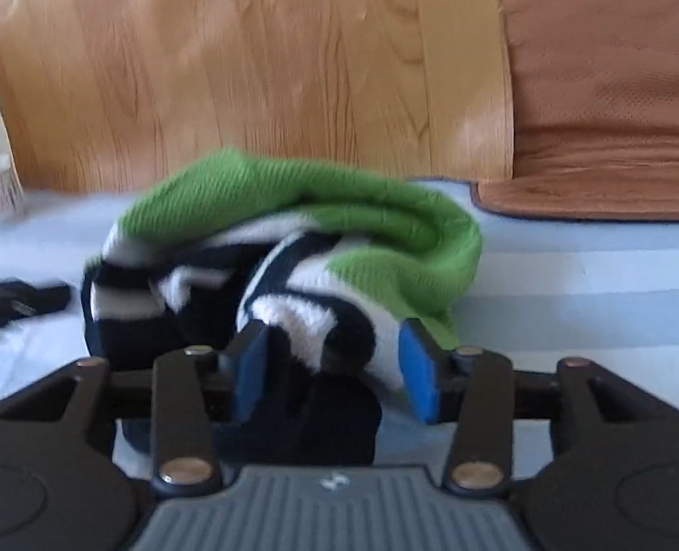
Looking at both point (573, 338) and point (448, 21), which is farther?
point (448, 21)

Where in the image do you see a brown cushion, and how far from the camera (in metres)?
(627, 80), 0.454 metres

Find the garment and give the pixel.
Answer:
[290, 238]

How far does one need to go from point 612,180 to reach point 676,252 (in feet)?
0.445

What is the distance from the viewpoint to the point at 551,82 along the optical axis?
47.8cm

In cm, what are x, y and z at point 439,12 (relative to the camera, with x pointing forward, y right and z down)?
(47.2, 11.1, -28.2)

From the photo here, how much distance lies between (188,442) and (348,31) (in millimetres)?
539

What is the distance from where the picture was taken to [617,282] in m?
0.344

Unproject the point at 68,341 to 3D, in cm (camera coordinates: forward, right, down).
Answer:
(37.5, -23.0, 6.2)

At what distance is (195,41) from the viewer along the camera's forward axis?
554 mm

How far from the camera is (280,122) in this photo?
1.950 ft

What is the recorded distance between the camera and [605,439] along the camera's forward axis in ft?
0.204

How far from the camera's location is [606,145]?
497mm

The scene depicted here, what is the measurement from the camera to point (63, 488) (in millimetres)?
52

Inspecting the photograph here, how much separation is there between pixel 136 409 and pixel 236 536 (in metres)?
0.048

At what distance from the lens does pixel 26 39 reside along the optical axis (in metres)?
0.580

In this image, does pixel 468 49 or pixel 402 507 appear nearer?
pixel 402 507

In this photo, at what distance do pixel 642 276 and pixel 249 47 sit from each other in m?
0.495

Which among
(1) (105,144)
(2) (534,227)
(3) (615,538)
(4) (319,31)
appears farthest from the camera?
(1) (105,144)
